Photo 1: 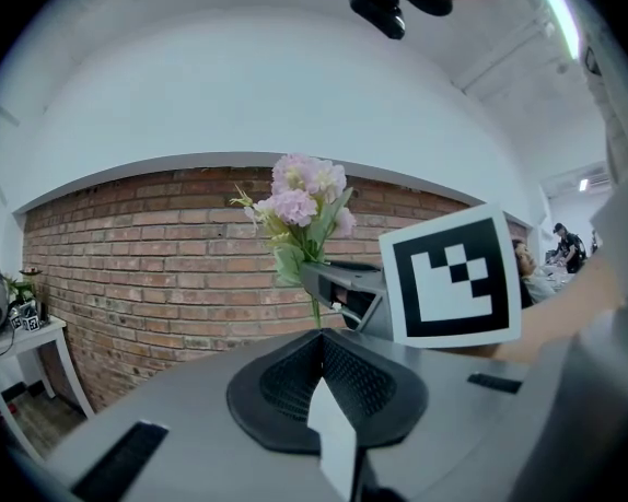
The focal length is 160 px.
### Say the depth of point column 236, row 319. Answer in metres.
about 0.534 metres

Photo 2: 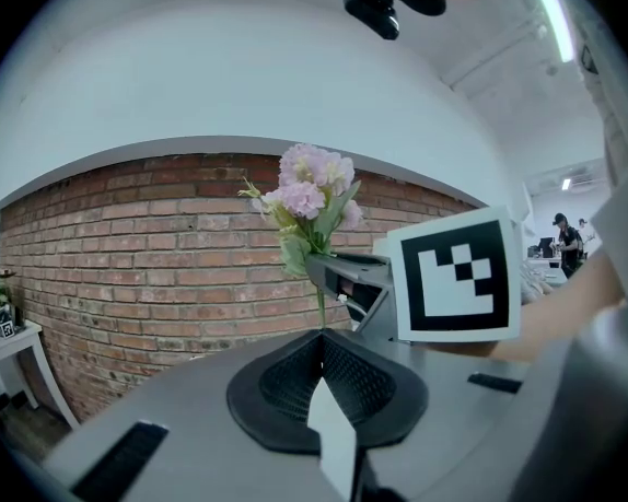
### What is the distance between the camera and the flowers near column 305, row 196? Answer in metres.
about 0.152 metres

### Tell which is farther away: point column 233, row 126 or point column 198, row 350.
point column 198, row 350

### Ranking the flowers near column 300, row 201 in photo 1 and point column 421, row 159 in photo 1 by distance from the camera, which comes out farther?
point column 421, row 159 in photo 1

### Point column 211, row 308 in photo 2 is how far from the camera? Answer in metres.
about 0.475 metres

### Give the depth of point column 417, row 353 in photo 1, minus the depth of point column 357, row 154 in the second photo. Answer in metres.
-0.439 metres

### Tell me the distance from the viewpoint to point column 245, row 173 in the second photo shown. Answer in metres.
about 0.527 metres

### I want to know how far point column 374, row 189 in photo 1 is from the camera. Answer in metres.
about 0.691 metres

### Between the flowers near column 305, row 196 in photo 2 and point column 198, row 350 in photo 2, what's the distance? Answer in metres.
about 0.622 metres

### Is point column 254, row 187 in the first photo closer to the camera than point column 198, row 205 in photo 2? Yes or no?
no

